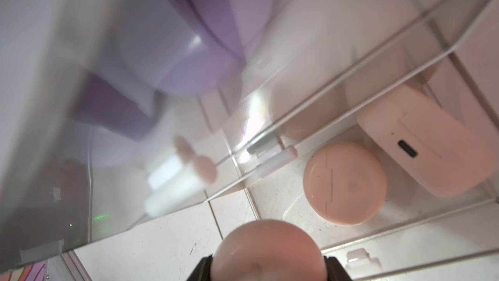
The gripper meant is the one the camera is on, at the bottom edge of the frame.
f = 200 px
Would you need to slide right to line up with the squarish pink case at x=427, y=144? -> yes
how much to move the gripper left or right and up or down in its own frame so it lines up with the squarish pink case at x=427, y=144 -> Move 6.5 cm right and 5.4 cm up.
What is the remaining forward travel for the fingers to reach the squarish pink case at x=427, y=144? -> Still 1.6 cm.
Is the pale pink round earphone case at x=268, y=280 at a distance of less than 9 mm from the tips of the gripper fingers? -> no
